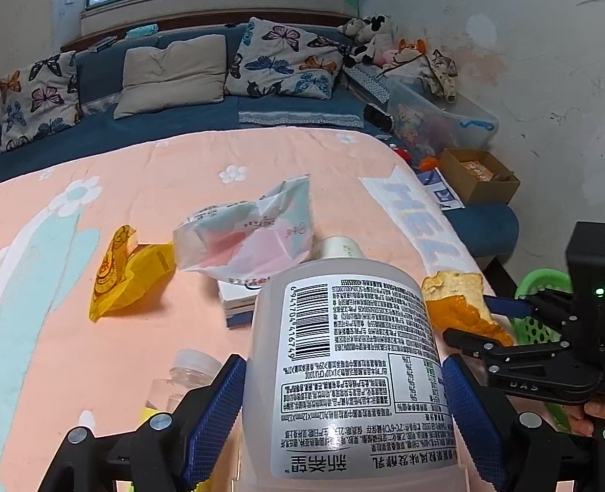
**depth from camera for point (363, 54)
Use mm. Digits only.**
1523

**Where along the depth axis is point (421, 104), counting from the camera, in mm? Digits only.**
1025

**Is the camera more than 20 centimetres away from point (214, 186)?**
yes

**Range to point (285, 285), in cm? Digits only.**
11.9

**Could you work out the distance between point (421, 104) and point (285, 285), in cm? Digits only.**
114.1

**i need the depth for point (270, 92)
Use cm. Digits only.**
150.1

